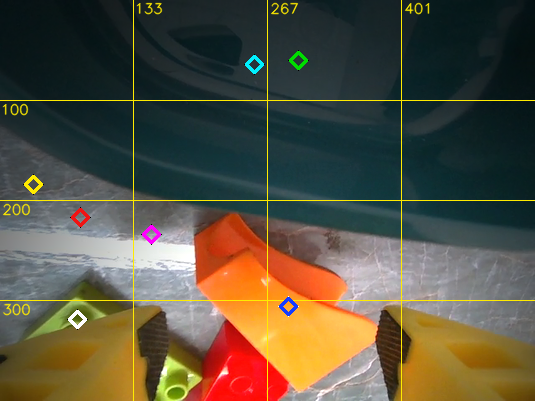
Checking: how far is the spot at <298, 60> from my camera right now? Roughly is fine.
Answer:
Estimated at 11 centimetres.
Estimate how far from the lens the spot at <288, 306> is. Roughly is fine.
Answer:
About 11 centimetres from the camera.
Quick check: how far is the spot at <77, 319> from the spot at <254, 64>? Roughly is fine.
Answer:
About 11 centimetres apart.
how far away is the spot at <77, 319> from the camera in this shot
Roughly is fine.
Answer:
About 11 centimetres.
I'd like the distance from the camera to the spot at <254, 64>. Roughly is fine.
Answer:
That's 10 centimetres.
